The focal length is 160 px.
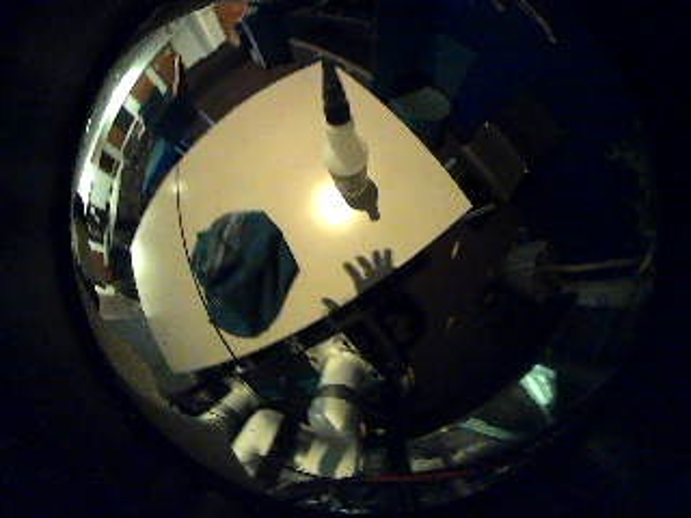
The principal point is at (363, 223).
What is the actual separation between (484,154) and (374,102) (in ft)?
2.42

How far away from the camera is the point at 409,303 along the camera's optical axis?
1.10m

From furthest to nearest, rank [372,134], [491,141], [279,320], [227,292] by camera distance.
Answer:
[491,141]
[372,134]
[279,320]
[227,292]

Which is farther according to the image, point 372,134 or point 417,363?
point 417,363

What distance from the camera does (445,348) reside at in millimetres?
1023

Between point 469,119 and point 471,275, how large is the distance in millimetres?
1300

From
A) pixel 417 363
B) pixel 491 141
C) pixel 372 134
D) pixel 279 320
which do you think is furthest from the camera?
pixel 417 363

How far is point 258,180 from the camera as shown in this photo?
40.9 centimetres

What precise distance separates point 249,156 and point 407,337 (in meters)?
1.44

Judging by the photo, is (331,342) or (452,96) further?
(452,96)

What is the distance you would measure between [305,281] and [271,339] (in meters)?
0.20

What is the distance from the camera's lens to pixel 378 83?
0.94 metres

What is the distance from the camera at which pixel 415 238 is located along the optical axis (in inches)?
14.81

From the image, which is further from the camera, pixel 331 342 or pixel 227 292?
pixel 331 342

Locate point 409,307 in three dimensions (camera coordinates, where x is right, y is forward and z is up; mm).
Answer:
(321, 1090, -659)

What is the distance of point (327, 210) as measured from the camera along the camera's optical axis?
39.0cm

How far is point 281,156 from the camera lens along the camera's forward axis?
0.42 m

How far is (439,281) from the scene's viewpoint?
1127 millimetres

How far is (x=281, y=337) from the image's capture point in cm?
32.3

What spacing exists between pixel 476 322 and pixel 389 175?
1465mm

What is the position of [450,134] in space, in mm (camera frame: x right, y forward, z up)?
(824, 1373, 814)

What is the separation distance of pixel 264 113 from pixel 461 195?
70.7cm

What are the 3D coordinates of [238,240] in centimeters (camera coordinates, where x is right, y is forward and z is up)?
(-29.7, 31.8, -5.2)
